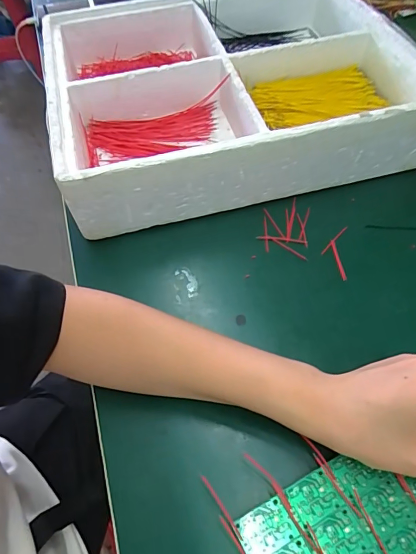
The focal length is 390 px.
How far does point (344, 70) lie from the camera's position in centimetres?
46.8

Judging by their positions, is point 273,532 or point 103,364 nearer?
point 273,532

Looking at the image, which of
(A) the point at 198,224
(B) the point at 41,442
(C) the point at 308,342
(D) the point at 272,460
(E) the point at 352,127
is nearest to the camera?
(D) the point at 272,460

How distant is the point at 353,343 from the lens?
0.319 m

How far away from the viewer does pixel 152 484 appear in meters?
0.267

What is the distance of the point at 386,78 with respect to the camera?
439 millimetres

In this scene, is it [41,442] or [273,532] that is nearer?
[273,532]

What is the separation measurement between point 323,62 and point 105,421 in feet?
1.465

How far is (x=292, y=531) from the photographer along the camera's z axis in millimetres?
232

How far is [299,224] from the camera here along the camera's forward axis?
39.0cm

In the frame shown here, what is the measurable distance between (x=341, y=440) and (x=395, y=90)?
1.229 ft

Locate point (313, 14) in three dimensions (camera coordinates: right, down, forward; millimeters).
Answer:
(145, -359, 558)

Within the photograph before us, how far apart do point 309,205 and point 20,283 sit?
28.2 centimetres

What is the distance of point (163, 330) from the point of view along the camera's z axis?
0.909 feet

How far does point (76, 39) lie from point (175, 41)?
0.128 metres

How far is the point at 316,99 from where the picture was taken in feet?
1.467

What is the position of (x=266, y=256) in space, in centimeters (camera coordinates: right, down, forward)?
(5.5, -1.9, 37.3)

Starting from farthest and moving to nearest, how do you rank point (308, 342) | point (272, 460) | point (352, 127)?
point (352, 127), point (308, 342), point (272, 460)

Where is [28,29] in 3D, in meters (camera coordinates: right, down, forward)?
(-0.314, -0.432, 0.720)

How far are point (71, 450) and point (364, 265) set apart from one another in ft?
1.247

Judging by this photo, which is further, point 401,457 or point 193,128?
point 193,128

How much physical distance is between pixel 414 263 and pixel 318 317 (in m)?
0.110

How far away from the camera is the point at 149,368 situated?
27.0cm
